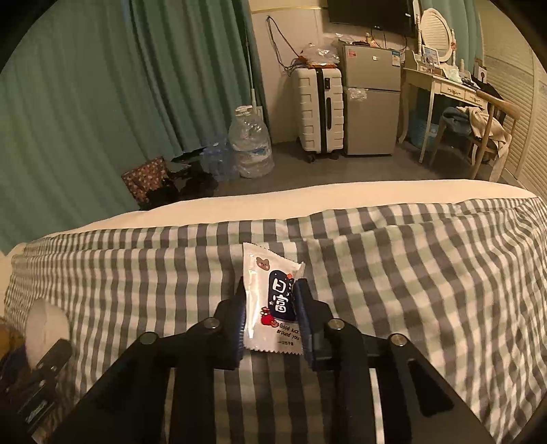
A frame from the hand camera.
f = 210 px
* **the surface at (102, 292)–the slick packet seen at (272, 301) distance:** 17.3 centimeters
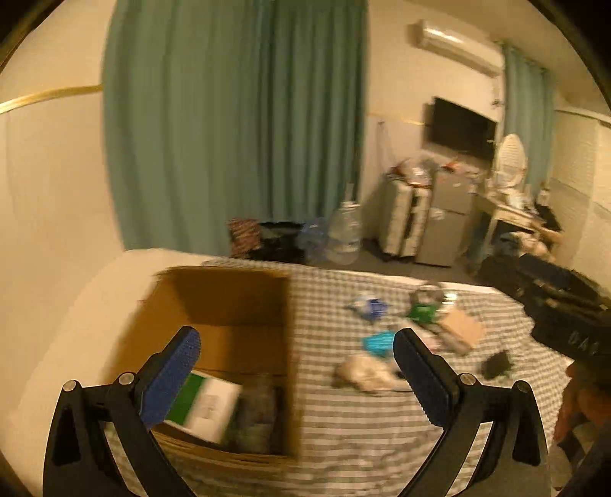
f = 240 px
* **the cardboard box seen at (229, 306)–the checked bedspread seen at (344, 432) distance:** 27.1 centimeters
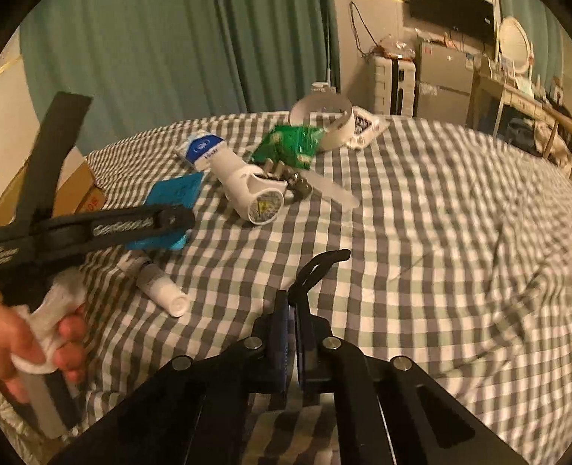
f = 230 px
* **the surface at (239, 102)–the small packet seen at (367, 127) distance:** 189.8 centimeters
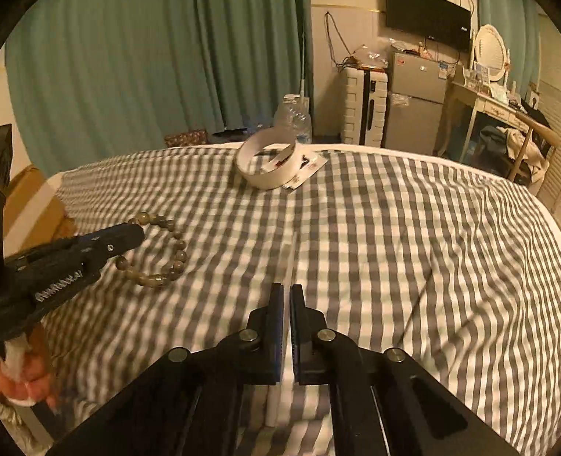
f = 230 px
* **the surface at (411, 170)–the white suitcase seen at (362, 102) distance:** 125.7 centimeters
